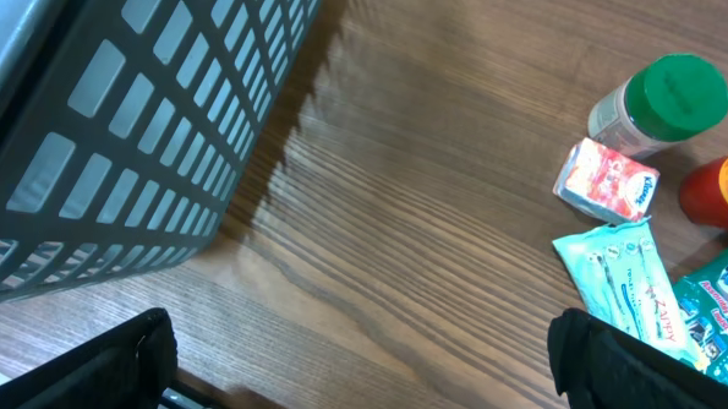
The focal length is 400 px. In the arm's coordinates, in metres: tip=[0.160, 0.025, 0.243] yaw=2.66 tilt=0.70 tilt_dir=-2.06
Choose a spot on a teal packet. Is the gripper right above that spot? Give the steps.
Teal packet: pixel (716, 293)
Where the gripper would land: (364, 300)
Offset right in the image ≈ 0.298 m
Offset up in the image ≈ 0.009 m
Image right, in the arm's axes = (cos(yaw), sin(yaw)) = (cos(2.66), sin(2.66)) = (-0.886, 0.463)
Image up, in the arm's axes = (-sin(yaw), cos(yaw)) = (-0.463, -0.886)
Move = offset right × image right + offset up × image up = 0.298 × (-0.886, 0.463) + 0.009 × (-0.463, -0.886) = (-0.268, 0.130) m
New position = tip + move = (0.160, 0.025) + (-0.268, 0.130) = (-0.108, 0.155) m
Length of the move = √((-0.268)² + 0.130²) = 0.298 m
Lined up (within 0.02 m)? 0.298 ≥ 0.02, so no
